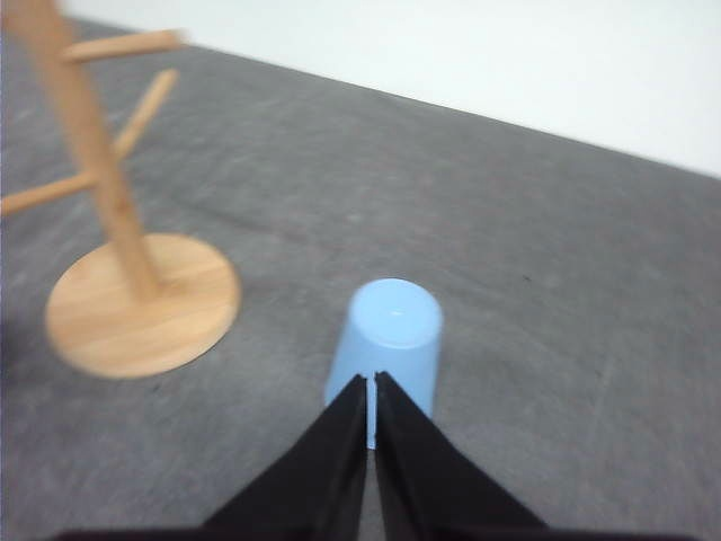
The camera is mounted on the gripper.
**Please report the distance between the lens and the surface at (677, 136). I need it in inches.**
25.5

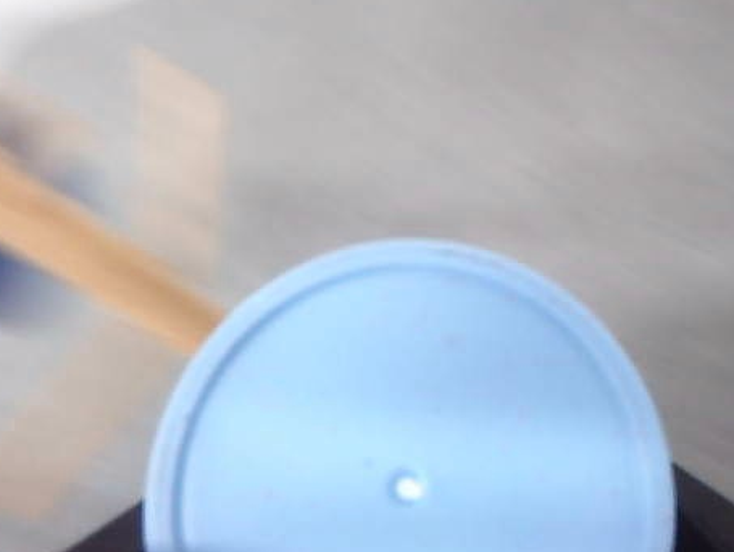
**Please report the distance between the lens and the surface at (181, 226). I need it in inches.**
21.3

